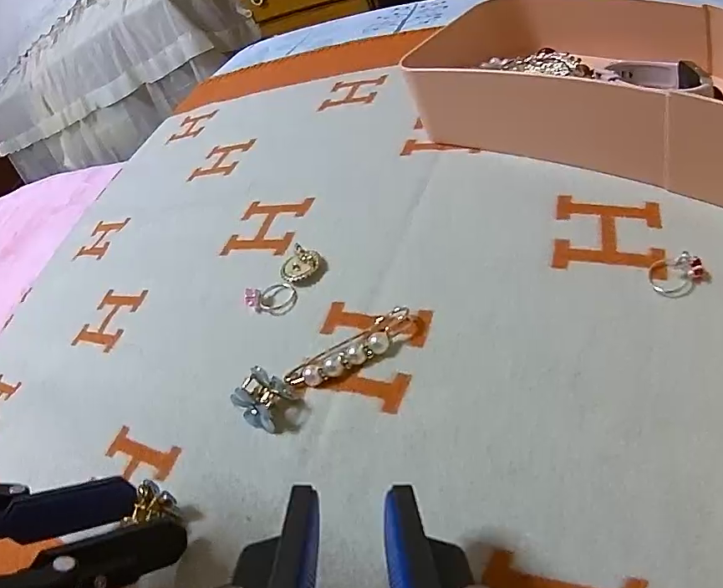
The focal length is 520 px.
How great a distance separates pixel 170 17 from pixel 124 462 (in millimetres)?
1301

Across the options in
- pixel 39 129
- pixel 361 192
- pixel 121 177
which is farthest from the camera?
pixel 39 129

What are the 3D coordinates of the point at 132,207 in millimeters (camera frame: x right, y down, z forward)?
(-179, -72, 373)

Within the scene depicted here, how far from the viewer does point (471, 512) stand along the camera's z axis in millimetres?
136

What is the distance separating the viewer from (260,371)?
7.30 inches

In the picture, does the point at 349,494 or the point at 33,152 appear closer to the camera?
the point at 349,494

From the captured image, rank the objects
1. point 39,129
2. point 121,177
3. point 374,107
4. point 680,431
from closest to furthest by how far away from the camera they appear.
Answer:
1. point 680,431
2. point 374,107
3. point 121,177
4. point 39,129

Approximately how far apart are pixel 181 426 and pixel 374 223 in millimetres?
127

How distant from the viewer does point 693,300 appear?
0.154 meters

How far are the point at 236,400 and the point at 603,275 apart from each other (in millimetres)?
144

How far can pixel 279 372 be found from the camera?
19.9cm

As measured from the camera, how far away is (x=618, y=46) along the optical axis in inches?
10.53

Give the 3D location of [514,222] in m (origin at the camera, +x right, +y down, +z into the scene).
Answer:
(0.064, -0.031, 0.209)

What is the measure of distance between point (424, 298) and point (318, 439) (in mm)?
68

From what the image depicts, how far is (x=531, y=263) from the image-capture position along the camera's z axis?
19.1 centimetres

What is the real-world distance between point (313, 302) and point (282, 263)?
3.7cm

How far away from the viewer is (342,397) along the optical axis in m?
0.180

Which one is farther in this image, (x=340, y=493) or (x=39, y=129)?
(x=39, y=129)

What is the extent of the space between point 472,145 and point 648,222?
0.102 metres

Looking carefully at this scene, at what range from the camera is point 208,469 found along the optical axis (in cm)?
17.9

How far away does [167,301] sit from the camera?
0.264 metres

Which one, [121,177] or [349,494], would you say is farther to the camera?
[121,177]

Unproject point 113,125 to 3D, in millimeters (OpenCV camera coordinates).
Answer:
(-813, -589, 1503)
